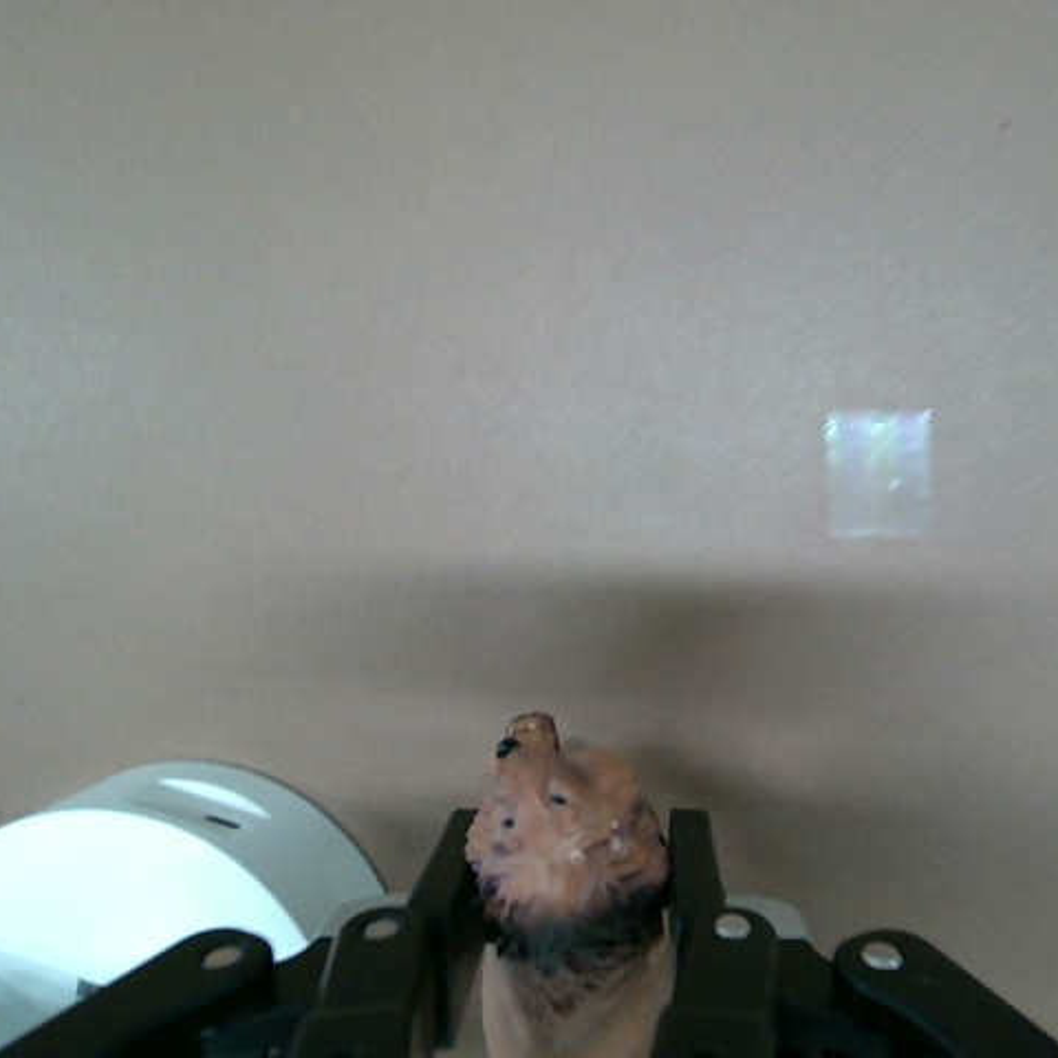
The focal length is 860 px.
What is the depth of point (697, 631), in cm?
21.2
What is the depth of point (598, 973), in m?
0.134
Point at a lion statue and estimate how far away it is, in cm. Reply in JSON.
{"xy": [563, 838], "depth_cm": 13.0}
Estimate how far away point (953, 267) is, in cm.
20.2
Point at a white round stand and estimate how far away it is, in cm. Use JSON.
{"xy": [142, 867], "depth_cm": 19.0}
